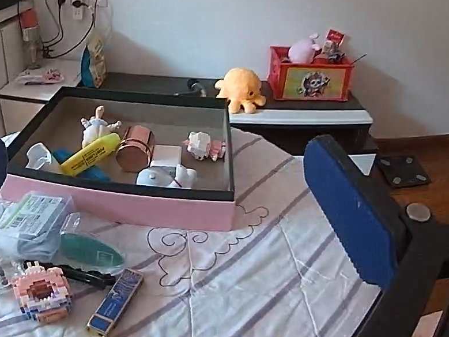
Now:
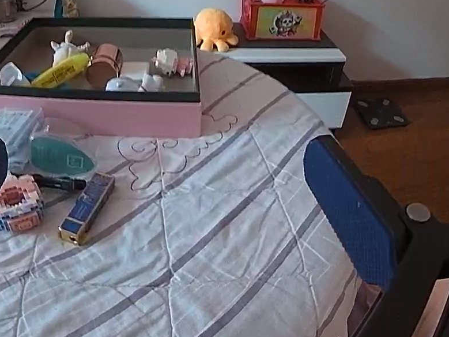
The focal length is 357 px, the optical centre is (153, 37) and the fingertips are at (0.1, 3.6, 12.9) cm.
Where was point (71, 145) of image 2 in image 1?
[102, 242]
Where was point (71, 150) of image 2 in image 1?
[101, 247]
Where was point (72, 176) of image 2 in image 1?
[102, 270]
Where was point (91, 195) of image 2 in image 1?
[121, 293]
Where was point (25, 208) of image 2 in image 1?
[54, 303]
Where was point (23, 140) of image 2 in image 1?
[52, 231]
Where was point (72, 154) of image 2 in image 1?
[102, 250]
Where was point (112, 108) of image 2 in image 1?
[143, 201]
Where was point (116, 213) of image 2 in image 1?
[144, 310]
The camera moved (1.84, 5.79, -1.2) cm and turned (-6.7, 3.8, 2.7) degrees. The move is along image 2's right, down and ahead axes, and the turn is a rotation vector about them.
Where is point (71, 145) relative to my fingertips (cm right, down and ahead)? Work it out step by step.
Same point in image 1: (102, 242)
Lens distortion: too large to triangulate
Estimated depth ~ 32.0 cm
Right of the camera ~ -7.7 cm
Down from the camera ~ 10.2 cm
Offset = (right, down, depth) - fingertips = (-7.7, 10.2, 32.0) - (0.1, 3.6, 12.9) = (-7.8, 6.6, 19.1) cm
Between the fingers? no
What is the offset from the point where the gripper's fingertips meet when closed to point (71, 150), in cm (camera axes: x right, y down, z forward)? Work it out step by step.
Same point in image 1: (101, 247)
Lens distortion: too large to triangulate
Estimated depth ~ 32.2 cm
Right of the camera ~ -7.8 cm
Down from the camera ~ 10.7 cm
Offset = (right, down, depth) - fingertips = (-7.8, 10.7, 32.2) - (0.1, 3.6, 12.9) = (-7.9, 7.1, 19.3) cm
Between the fingers? no
